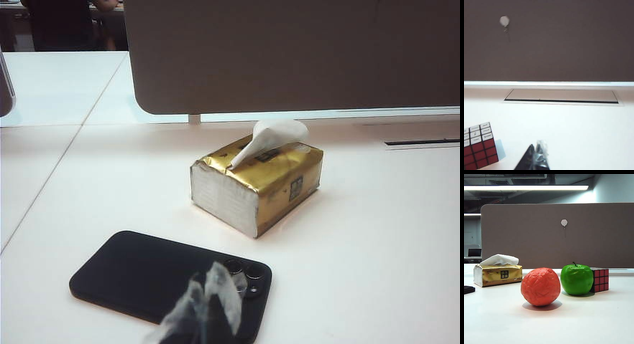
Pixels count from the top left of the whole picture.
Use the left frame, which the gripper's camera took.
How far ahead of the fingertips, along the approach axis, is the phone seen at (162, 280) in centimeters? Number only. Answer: 13.2
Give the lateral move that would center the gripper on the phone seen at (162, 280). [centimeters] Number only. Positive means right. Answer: -5.5
